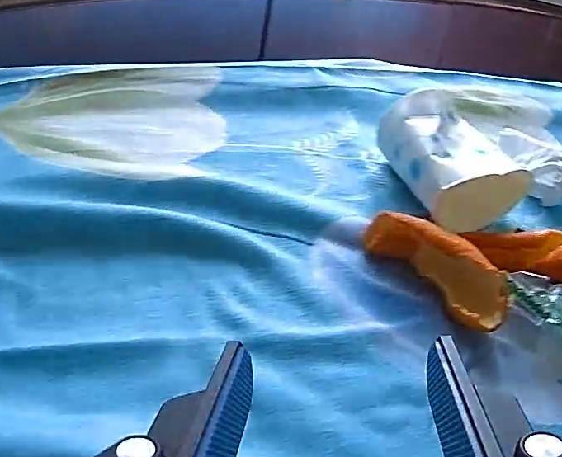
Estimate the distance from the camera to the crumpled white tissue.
30.0 centimetres

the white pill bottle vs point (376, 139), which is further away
no white pill bottle visible

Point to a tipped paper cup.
(452, 174)

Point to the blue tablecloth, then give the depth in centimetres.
(43, 285), 20.2 centimetres

